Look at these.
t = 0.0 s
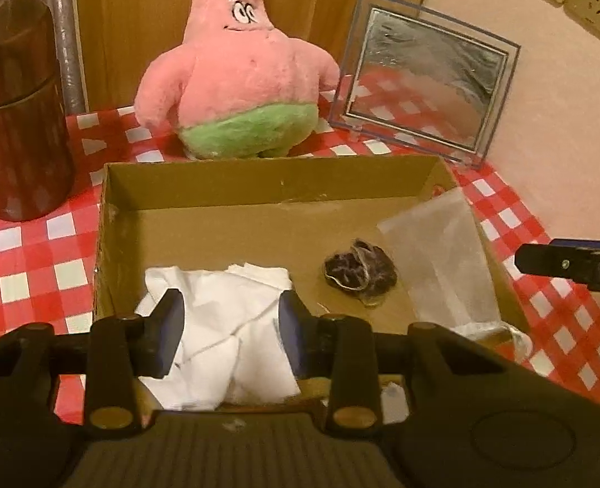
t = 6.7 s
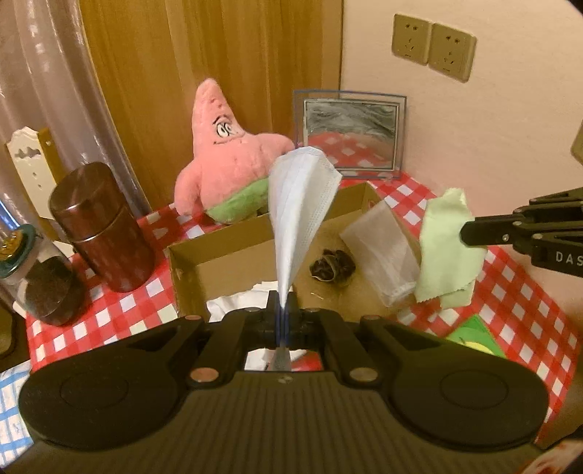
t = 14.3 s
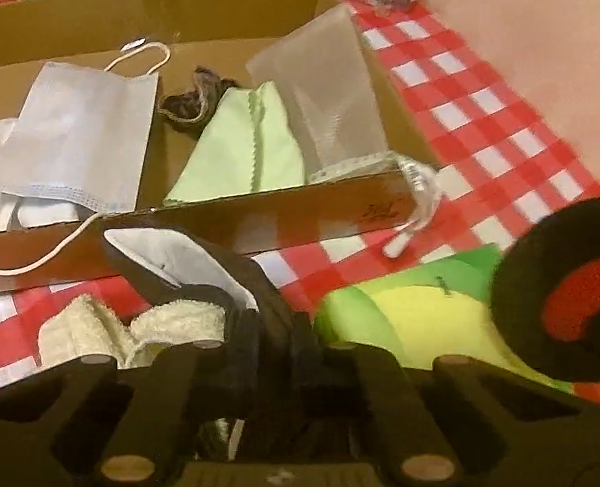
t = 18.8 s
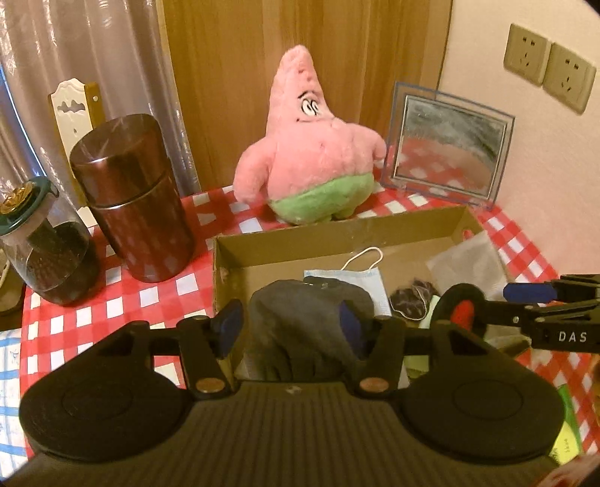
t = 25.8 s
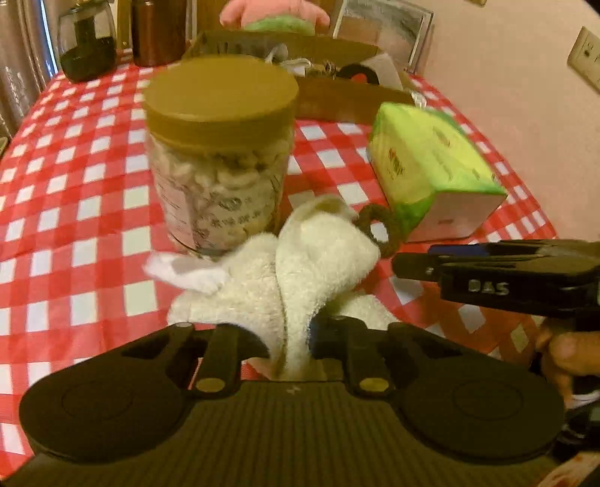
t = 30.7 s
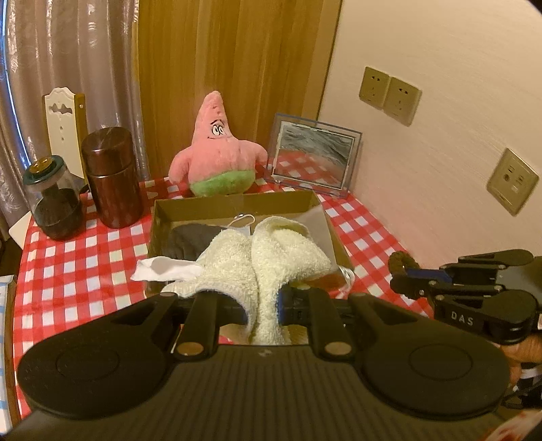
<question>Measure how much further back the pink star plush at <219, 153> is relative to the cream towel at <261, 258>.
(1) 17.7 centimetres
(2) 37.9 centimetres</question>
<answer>2</answer>
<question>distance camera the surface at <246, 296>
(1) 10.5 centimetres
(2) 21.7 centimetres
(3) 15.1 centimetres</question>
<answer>1</answer>
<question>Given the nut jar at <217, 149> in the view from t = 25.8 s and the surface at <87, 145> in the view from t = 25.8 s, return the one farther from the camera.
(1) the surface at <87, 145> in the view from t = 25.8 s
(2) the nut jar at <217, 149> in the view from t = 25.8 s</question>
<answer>1</answer>
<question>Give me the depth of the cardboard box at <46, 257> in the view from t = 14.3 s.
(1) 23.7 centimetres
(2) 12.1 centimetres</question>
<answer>1</answer>
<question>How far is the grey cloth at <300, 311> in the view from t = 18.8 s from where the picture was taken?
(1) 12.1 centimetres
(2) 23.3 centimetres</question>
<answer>2</answer>
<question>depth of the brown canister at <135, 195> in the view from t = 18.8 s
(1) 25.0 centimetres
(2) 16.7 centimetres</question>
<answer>1</answer>
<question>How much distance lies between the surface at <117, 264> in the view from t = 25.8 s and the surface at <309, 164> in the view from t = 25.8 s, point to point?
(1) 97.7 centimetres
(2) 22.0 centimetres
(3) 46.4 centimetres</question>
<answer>2</answer>
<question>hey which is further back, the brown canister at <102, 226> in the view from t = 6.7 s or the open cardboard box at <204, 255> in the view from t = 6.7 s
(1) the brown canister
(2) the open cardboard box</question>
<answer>2</answer>
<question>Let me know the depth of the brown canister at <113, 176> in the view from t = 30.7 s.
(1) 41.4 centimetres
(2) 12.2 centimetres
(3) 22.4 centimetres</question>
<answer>1</answer>
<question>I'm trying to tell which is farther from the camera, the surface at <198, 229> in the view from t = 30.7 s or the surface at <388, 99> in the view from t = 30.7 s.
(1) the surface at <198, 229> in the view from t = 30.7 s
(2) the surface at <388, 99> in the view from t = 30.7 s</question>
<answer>2</answer>
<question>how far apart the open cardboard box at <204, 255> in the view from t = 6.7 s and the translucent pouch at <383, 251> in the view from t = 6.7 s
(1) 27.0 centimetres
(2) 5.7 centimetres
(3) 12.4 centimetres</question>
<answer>1</answer>
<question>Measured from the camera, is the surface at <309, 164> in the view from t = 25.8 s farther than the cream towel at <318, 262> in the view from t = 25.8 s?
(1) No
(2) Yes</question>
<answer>2</answer>
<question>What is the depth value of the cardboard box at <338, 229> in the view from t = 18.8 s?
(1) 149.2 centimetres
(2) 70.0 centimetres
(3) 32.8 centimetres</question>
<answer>3</answer>
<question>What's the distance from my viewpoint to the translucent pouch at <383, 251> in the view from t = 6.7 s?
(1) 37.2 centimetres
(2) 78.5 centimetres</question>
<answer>1</answer>
